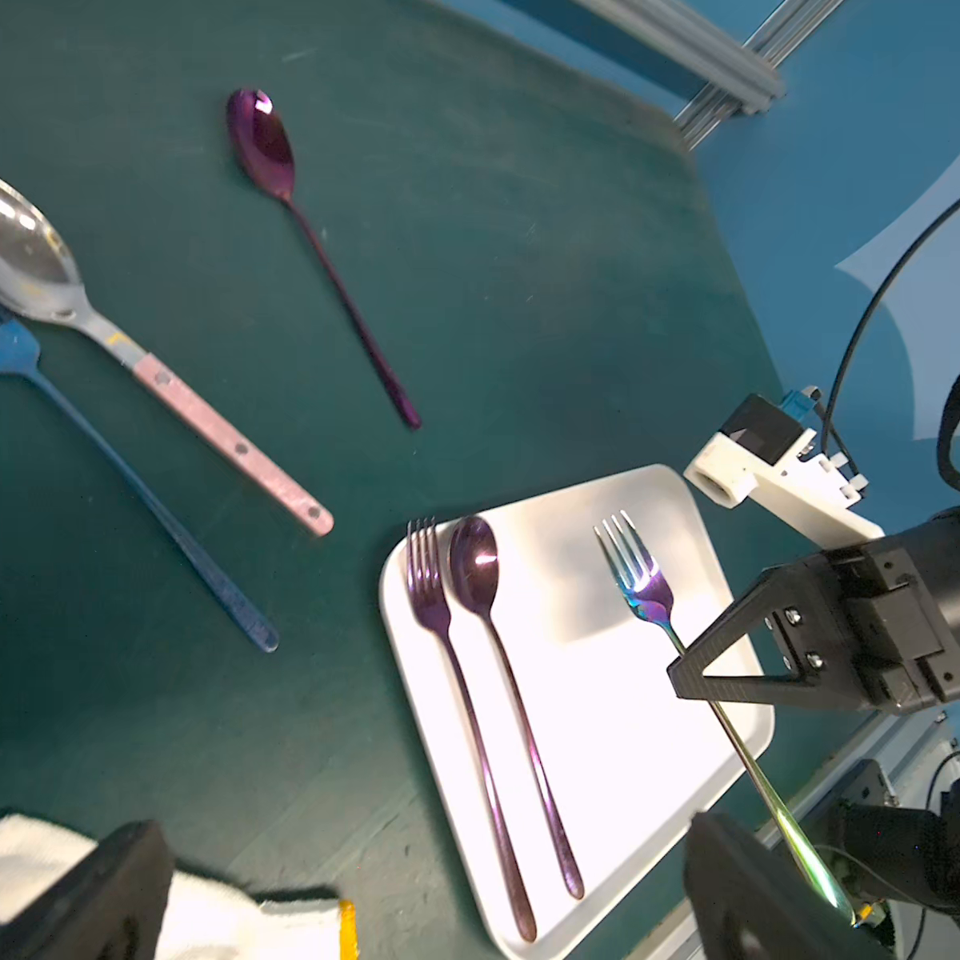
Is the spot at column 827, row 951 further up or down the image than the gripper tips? down
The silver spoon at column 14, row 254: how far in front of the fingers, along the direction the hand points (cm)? 18.5 centimetres
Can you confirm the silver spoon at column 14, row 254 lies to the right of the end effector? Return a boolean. false
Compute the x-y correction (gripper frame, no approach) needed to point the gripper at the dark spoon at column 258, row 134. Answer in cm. left: 10.0 centimetres, up: 13.0 centimetres
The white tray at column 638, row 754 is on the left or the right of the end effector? right
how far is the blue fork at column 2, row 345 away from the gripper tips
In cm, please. 25.3 centimetres
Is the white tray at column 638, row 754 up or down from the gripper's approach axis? down
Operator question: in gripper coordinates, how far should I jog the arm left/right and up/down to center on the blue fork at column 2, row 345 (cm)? left: 18.1 centimetres, up: 4.4 centimetres
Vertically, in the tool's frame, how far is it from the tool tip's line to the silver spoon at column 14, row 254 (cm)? up: 7.6 centimetres
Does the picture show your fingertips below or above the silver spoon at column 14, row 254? below
